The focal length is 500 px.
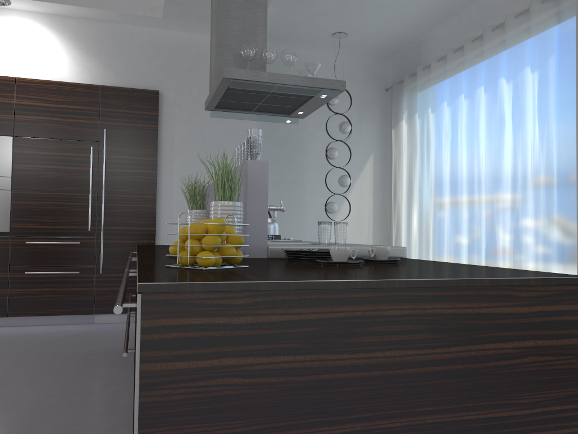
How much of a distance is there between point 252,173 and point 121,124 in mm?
3517

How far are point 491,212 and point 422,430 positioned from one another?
414 centimetres

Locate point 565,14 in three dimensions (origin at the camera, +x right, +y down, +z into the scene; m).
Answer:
(2.31, -1.69, 4.19)

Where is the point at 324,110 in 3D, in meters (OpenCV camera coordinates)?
(0.50, -1.49, 6.99)

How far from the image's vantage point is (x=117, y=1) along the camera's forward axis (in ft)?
16.8

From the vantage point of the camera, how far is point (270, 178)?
673 centimetres

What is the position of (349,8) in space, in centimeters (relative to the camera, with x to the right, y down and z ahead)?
(67, -234, 561)

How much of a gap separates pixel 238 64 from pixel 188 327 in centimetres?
298

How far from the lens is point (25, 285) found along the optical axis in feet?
16.4

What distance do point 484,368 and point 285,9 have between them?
515 centimetres

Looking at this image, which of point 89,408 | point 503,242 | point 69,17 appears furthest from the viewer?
point 69,17

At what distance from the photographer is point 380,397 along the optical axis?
49.4 inches

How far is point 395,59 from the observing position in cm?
718

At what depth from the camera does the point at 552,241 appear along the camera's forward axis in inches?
171

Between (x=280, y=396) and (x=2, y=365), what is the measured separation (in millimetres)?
3178

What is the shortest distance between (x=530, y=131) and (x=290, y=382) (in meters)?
4.24

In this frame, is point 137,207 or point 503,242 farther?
point 137,207

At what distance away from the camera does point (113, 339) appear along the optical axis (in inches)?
176

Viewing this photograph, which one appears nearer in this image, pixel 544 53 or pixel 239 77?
pixel 239 77

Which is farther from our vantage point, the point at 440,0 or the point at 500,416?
the point at 440,0

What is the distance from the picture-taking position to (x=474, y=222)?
5.31m

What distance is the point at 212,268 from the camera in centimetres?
152

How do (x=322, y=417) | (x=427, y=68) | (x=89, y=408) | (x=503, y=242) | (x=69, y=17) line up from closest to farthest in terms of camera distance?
1. (x=322, y=417)
2. (x=89, y=408)
3. (x=503, y=242)
4. (x=69, y=17)
5. (x=427, y=68)
